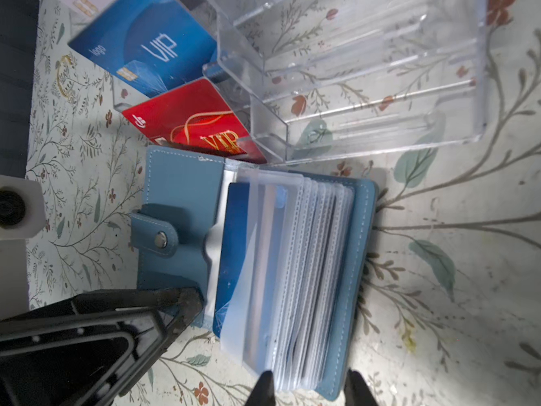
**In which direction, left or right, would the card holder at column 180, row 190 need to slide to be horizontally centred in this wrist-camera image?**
Right

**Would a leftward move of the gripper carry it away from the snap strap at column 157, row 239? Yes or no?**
No

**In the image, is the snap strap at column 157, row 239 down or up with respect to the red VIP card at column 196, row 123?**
Down

